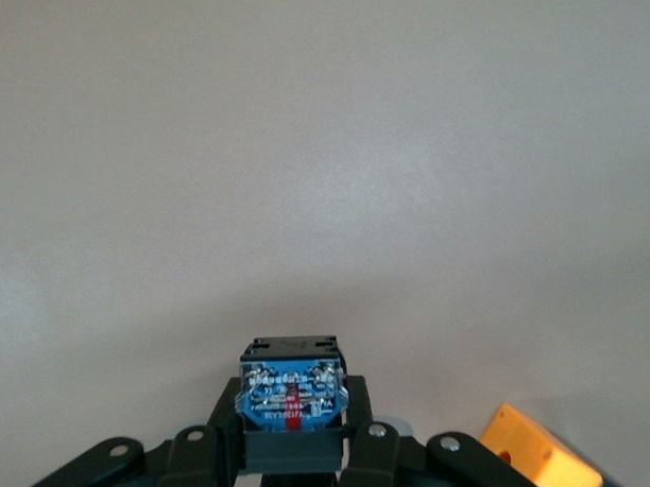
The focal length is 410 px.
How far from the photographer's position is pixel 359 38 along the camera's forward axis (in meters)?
0.314

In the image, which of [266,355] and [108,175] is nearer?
[266,355]

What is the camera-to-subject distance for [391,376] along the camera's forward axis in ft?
1.036

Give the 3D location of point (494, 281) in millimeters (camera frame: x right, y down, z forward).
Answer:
(130, 29, 316)

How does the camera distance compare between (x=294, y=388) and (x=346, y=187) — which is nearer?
(x=294, y=388)

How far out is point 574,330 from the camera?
31.6 cm

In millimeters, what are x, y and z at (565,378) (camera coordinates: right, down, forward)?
(187, 105, 316)

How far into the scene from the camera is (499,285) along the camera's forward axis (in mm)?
316

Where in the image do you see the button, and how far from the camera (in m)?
(290, 394), 0.135 m

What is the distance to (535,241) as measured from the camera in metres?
0.316

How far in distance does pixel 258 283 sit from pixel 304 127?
0.408 ft

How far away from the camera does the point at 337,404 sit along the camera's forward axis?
5.31 inches

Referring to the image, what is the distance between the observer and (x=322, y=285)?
1.035 feet

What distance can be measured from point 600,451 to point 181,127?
0.411 metres

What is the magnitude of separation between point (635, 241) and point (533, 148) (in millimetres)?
107

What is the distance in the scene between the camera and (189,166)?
315mm

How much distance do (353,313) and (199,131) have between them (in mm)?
183
